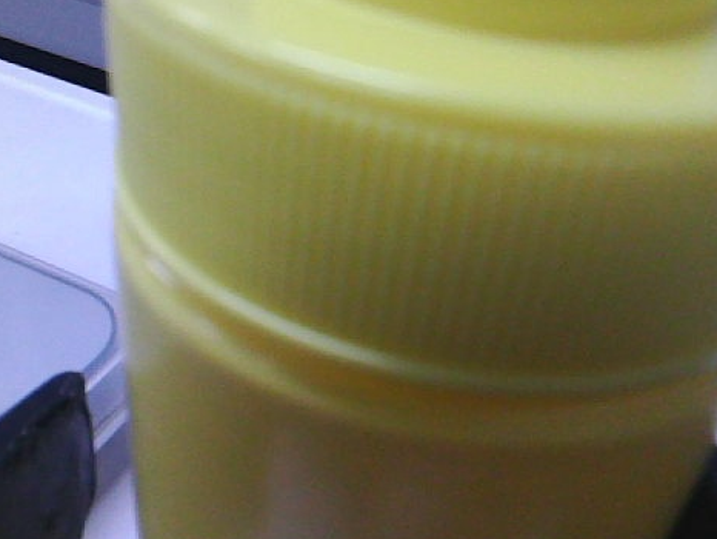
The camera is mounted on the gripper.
From the camera's point of view, which is nearer: the surface at (99,228) or the surface at (343,284)? -> surface at (343,284)
From the camera's point of view, which is nearer: the surface at (51,97) or the surface at (251,396)? -> surface at (251,396)
Need depth of the surface at (594,399) from the camera. [cm] Just the number. -> 6.2
